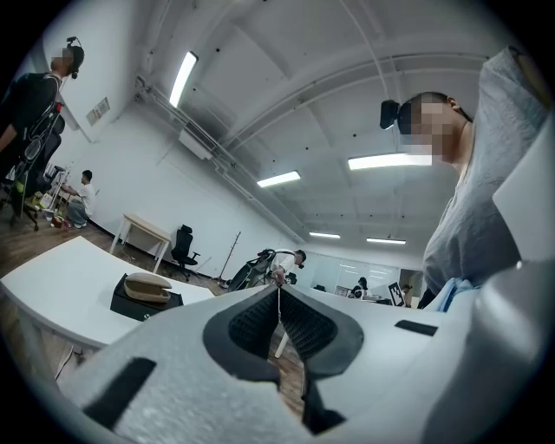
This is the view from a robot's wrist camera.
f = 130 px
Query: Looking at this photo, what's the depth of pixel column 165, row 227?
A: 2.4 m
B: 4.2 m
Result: A
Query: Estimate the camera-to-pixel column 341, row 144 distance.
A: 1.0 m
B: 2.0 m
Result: B
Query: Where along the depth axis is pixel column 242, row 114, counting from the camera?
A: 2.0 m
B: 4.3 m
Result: A
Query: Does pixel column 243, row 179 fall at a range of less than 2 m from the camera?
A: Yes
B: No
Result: B
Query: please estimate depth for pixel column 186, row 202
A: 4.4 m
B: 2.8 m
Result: B
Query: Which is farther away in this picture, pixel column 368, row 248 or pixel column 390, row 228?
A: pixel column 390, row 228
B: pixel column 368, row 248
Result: B
